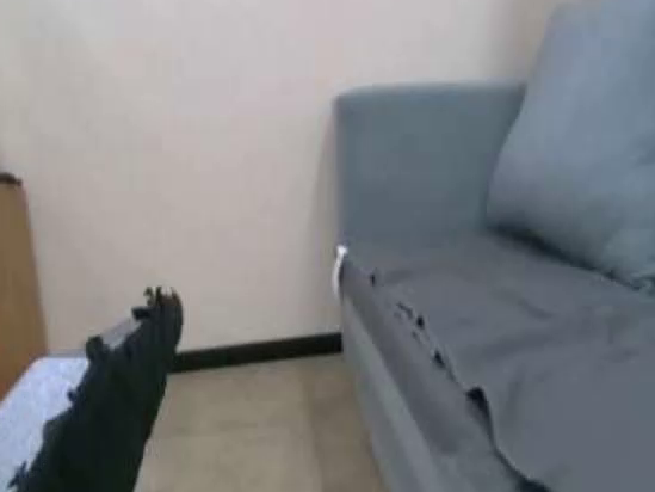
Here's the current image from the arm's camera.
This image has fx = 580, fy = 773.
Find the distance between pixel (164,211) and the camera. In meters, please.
1.655

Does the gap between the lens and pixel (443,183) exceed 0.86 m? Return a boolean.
true

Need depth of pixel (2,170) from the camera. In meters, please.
1.597

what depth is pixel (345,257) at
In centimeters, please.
132.2

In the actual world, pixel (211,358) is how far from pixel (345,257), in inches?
23.2

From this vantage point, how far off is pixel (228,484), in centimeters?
117.5

